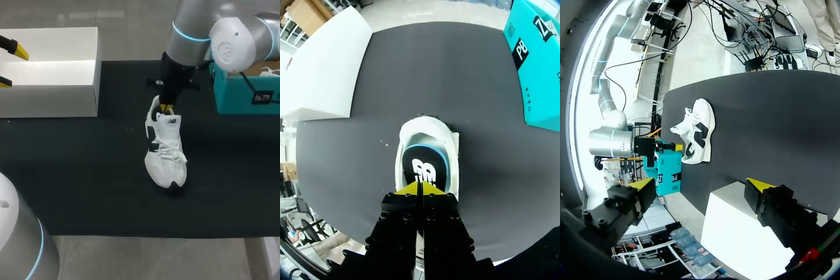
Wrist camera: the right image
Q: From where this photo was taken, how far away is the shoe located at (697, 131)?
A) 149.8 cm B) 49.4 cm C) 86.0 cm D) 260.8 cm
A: B) 49.4 cm
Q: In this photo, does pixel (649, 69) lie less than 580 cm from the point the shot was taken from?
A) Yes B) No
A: A) Yes
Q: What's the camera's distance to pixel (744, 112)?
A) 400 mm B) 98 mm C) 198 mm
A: A) 400 mm
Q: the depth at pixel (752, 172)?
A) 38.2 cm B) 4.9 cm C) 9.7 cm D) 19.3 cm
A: A) 38.2 cm
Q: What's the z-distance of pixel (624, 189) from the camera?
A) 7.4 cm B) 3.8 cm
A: A) 7.4 cm
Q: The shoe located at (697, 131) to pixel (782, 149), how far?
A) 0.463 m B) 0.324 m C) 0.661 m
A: B) 0.324 m
